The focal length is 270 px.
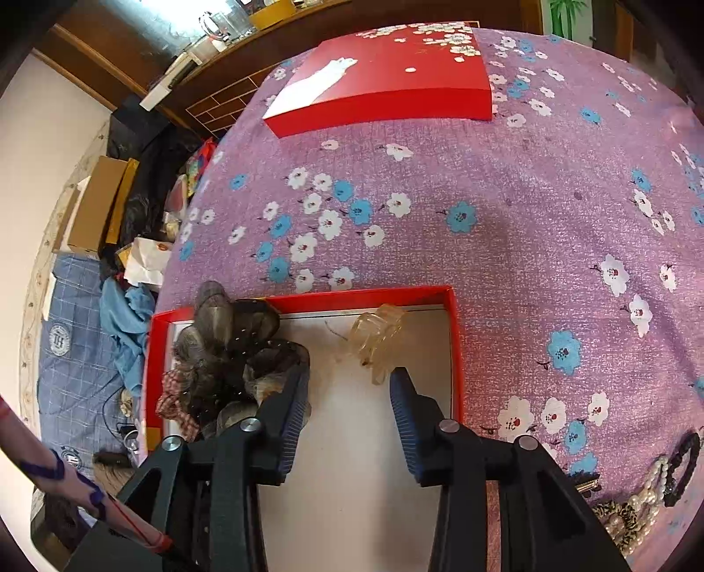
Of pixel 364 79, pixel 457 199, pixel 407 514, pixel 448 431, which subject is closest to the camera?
pixel 448 431

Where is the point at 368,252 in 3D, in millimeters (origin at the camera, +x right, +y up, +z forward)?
(14, 35, 183)

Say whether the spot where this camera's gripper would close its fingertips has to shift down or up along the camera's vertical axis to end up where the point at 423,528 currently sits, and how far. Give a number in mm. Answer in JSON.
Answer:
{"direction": "down", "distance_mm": 97}

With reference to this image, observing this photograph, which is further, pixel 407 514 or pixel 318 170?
pixel 318 170

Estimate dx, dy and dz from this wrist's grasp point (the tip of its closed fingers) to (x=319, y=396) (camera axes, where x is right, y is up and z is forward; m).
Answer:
(-0.019, -0.021, 0.032)

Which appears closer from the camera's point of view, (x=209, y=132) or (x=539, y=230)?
(x=539, y=230)

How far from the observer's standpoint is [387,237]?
0.592 feet

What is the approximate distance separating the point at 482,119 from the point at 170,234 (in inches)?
36.30

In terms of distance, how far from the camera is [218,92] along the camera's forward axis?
1.910 feet

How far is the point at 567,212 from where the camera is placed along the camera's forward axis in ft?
0.437

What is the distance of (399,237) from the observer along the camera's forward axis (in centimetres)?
17.7

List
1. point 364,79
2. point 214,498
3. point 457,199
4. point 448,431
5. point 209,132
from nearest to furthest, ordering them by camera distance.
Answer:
1. point 214,498
2. point 448,431
3. point 457,199
4. point 364,79
5. point 209,132

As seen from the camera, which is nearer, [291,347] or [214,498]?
[214,498]

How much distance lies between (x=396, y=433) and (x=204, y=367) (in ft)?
0.376

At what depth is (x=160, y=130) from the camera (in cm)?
72.4

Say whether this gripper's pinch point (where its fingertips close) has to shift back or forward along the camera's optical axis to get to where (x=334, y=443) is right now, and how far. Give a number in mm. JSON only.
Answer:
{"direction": "forward", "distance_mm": 20}

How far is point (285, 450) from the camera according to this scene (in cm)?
7.2

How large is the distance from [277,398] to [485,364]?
113 millimetres

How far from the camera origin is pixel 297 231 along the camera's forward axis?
0.699 ft

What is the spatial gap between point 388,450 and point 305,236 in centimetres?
16.4

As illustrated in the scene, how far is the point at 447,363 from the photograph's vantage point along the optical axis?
14.1 cm

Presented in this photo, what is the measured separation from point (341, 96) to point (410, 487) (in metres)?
0.313

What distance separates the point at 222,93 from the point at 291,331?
86.6 cm

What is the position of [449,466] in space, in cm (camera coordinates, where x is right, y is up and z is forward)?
(2.9, -4.6, 6.2)

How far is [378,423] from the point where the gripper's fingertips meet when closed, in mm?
39

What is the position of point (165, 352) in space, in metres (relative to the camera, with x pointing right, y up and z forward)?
(-0.183, -0.049, 0.225)

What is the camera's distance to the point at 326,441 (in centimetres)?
15.2
